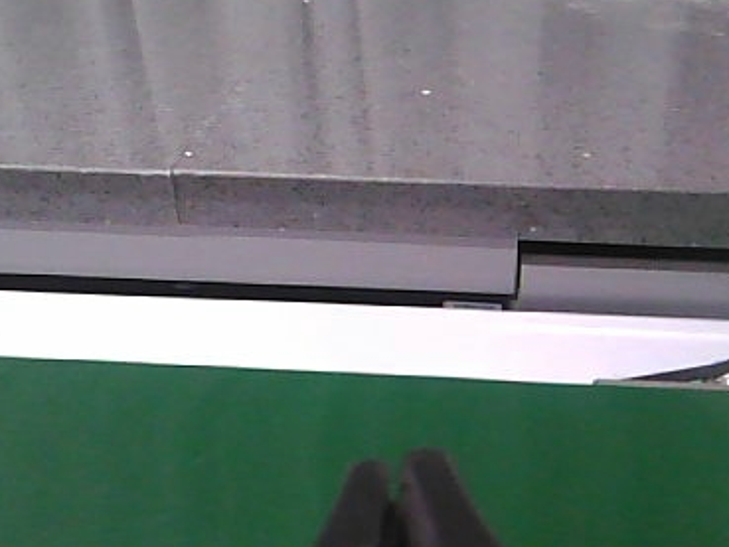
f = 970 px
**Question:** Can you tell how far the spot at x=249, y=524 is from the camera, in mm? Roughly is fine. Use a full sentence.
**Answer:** The spot at x=249, y=524 appears at a camera distance of 386 millimeters.

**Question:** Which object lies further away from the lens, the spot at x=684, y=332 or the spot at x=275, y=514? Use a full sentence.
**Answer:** Between the spot at x=684, y=332 and the spot at x=275, y=514, the greater distance from the camera belongs to the spot at x=684, y=332.

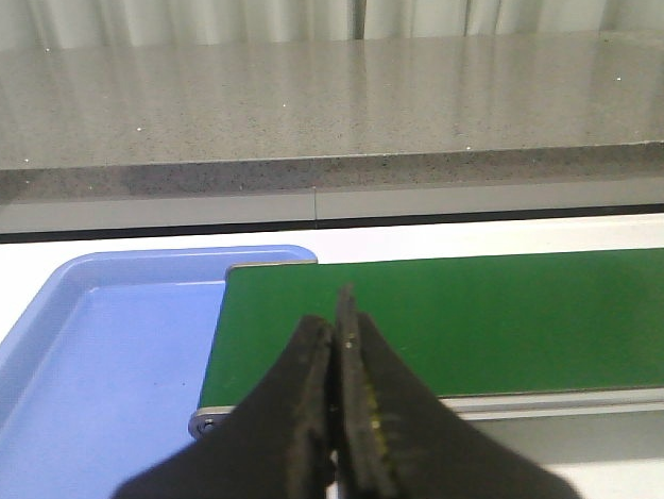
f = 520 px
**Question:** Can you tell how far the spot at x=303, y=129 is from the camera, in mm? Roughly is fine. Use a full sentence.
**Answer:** The spot at x=303, y=129 appears at a camera distance of 652 millimeters.

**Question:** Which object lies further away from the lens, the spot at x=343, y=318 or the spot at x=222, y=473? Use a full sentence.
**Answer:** Between the spot at x=343, y=318 and the spot at x=222, y=473, the greater distance from the camera belongs to the spot at x=343, y=318.

